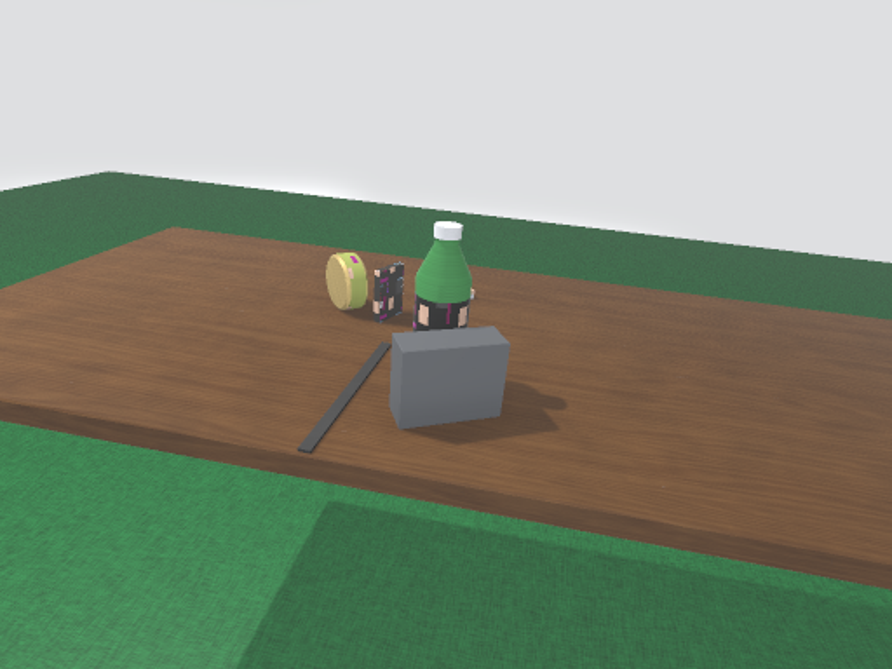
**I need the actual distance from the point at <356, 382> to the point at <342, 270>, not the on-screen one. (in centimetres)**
21.8

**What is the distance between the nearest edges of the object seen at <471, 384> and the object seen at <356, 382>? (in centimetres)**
4.5

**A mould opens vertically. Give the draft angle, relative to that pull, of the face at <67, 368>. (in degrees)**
90

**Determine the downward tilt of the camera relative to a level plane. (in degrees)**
25

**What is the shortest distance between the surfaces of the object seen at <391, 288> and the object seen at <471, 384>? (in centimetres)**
22.0

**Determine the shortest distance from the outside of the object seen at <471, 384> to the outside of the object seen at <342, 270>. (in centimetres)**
24.4

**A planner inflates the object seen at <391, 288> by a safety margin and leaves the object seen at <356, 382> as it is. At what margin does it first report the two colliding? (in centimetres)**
6.7

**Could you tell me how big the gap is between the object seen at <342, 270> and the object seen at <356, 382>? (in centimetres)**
9.9

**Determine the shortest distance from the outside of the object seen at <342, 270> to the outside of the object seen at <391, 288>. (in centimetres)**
2.0

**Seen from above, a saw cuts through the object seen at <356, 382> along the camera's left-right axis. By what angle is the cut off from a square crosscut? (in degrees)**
11

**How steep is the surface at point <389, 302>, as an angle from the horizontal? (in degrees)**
90

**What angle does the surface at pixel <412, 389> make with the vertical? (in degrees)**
0

